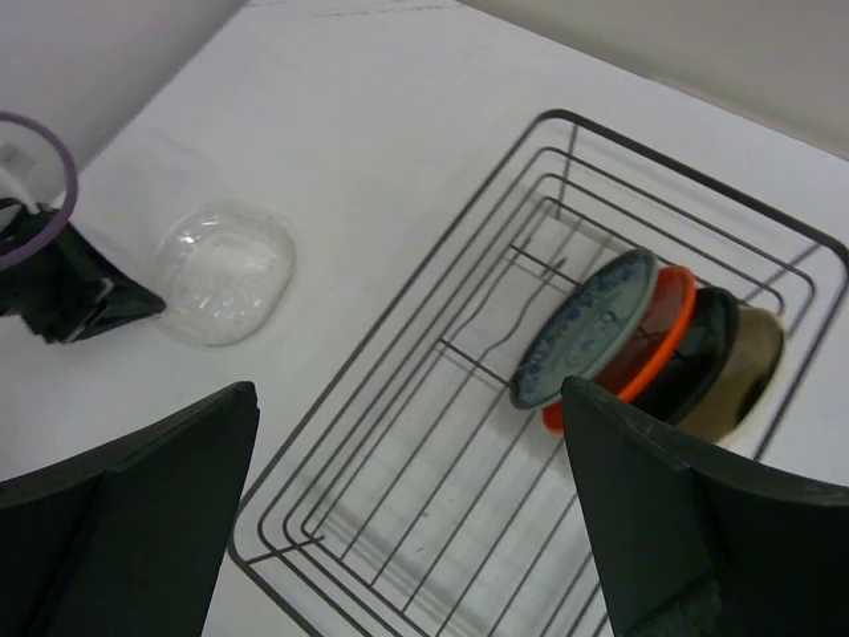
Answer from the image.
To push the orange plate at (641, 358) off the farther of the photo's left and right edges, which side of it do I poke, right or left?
right
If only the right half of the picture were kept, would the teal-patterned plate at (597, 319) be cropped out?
no
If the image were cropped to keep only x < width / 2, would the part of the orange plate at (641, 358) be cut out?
yes
